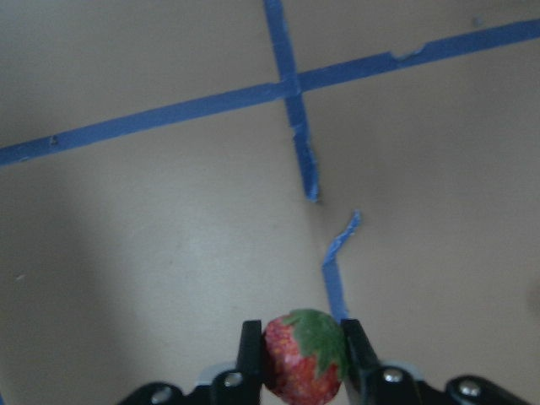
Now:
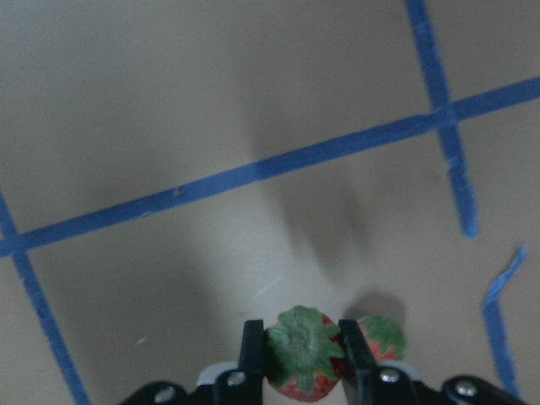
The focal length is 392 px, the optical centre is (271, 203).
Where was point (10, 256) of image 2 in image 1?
out of view
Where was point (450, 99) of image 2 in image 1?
[296, 70]
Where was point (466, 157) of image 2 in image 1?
[309, 126]
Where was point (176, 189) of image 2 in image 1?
[51, 137]
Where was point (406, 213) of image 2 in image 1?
[255, 174]
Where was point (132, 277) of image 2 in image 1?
[11, 216]
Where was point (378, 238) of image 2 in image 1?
[231, 195]
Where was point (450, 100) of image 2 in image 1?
[297, 71]
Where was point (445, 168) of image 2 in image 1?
[291, 134]
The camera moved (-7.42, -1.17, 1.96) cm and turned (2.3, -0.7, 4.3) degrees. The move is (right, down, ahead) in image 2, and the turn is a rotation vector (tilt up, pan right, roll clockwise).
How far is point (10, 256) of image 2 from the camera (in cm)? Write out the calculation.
Match in image 1: out of view, so can't triangulate
Depth ≈ 21.7 cm
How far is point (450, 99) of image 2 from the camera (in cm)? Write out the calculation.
Match in image 1: (296, 70)
Lens distortion: small
With the camera's turn undone = (296, 70) rotated by (-2.3, 0.7, -4.3) degrees = (291, 86)
Parallax in x = 291 - 450 = -159 px
Pixels from centre = 291 - 271 = 20 px
Depth = (focal length * move right - pixels from centre * move ahead) / parallax = (392 * (-7.42) - 20 * 1.96) / (-159) = (-2908.64 - 39.2) / (-159) = -2947.84 / (-159) = 18.5 cm
